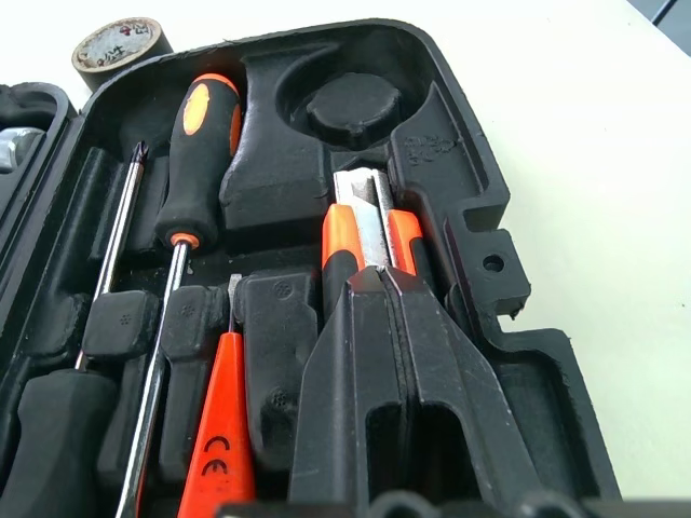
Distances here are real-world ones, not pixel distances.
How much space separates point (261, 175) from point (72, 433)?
8.6 cm

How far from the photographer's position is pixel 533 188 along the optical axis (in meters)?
0.148

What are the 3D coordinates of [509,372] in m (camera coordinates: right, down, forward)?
(0.035, 0.024, 0.091)

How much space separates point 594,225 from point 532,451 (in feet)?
0.284

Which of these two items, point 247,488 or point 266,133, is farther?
point 266,133

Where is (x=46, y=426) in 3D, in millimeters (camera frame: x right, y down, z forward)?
(-70, 38, 98)

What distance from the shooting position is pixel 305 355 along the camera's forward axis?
10.2cm

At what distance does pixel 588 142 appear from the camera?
15.6 cm

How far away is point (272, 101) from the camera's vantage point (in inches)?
6.09

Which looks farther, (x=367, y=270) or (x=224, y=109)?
(x=224, y=109)

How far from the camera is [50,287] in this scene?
4.93 inches

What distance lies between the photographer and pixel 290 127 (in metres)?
0.153

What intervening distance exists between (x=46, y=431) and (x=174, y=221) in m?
0.064

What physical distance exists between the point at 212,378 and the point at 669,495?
0.110 metres

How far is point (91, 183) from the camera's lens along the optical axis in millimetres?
149

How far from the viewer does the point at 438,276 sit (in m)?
0.113

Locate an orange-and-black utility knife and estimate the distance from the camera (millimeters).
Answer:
(367, 233), 122 millimeters

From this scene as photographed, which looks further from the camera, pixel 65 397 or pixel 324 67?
pixel 324 67
